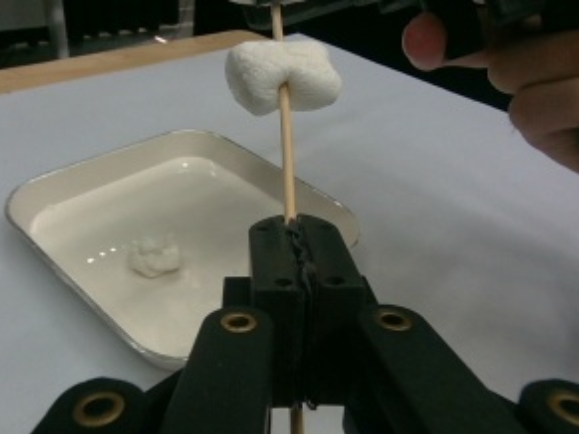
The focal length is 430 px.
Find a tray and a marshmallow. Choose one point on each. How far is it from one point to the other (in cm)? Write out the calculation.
Tray: at (182, 186), depth: about 28.2 cm
Marshmallow: at (265, 64), depth: about 10.1 cm
Offset across the image: about 4.8 cm
Depth offset = 28.2 - 10.1 = 18.1 cm
Distance = sqrt(offset across the image^2 + depth offset^2) = sqrt(4.8^2 + 18.1^2) = 18.7 cm
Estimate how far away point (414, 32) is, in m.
0.163
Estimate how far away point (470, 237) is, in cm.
28.8
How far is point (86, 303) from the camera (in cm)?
18.5
